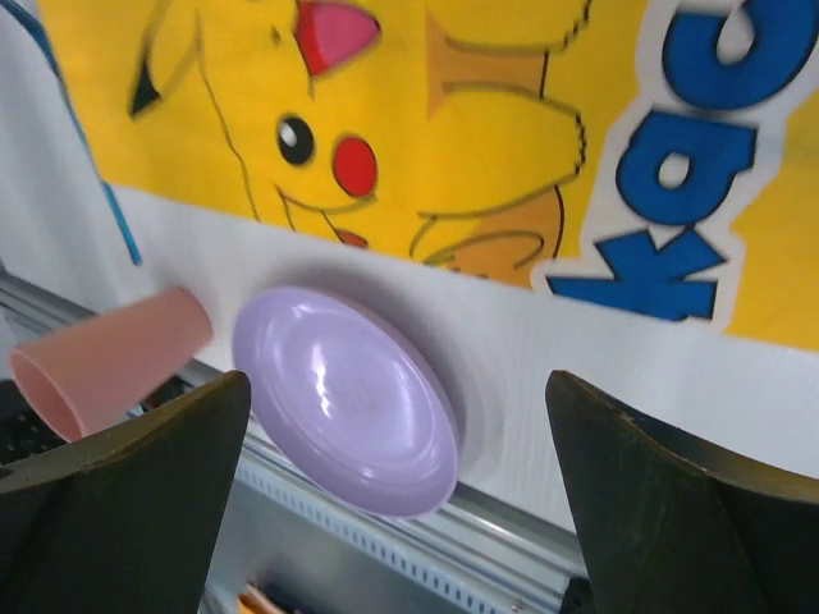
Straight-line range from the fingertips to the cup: 11.8 inches.
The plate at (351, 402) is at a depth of 15.1 inches.
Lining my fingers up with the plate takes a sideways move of 1.6 inches left.
